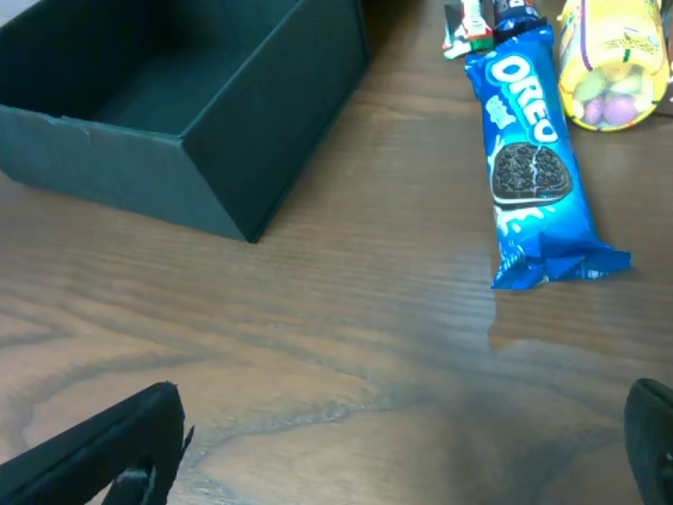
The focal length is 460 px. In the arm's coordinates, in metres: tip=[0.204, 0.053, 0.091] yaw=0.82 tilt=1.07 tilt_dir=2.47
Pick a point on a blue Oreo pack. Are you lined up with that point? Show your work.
Blue Oreo pack: at (555, 250)
Spot straight below the gripper: (434, 494)
Error right in the picture ≈ 0.058 m
Error up in the picture ≈ 0.089 m
Picture right, in the arm's axes = (cos(yaw), sin(yaw)) = (cos(0.82), sin(0.82)) = (0.682, 0.731)
Picture up, in the arm's axes = (-sin(yaw), cos(yaw)) = (-0.731, 0.682)
Move = error right · picture right + error up · picture up = 0.058 · (0.682, 0.731) + 0.089 · (-0.731, 0.682) = (-0.026, 0.103) m
Target = tip + move = (0.204, 0.053) + (-0.026, 0.103) = (0.178, 0.156) m
Length of the move = √((-0.026)² + 0.103²) = 0.106 m
Lined up (within 0.02 m)? 0.106 ≥ 0.02, so no
